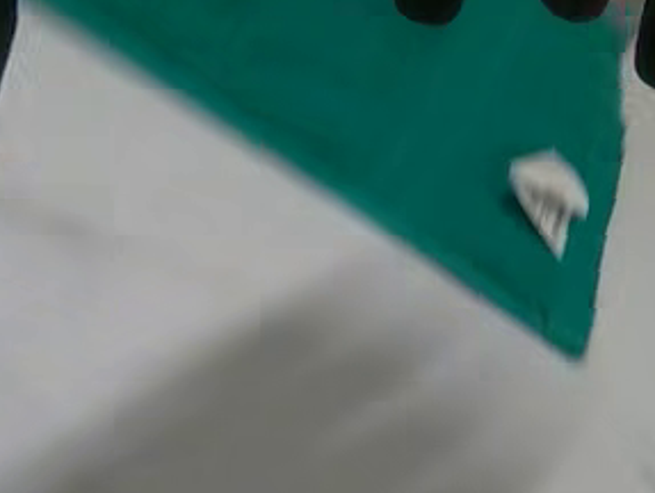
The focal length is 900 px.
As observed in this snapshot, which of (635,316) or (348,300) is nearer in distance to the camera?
(348,300)

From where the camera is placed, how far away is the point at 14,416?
0.199 meters

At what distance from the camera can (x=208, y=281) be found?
10.11 inches

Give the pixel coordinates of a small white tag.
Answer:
[548,201]

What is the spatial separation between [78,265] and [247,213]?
0.064 m

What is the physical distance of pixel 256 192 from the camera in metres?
0.297

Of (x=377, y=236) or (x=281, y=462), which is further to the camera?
(x=377, y=236)

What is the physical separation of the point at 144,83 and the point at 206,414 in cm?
13.1

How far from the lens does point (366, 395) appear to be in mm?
254

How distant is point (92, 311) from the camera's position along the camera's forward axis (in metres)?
0.230

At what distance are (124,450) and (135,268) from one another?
0.191ft

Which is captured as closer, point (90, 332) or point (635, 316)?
point (90, 332)

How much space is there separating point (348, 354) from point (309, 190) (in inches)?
2.82

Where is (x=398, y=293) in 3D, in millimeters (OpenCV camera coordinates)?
(23, 16, 295)

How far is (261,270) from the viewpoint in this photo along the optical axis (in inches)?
10.68

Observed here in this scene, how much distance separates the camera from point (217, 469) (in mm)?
214

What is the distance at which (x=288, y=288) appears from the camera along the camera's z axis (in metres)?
0.271

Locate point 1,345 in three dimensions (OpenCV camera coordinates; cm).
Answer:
(-7.4, 2.3, 21.1)
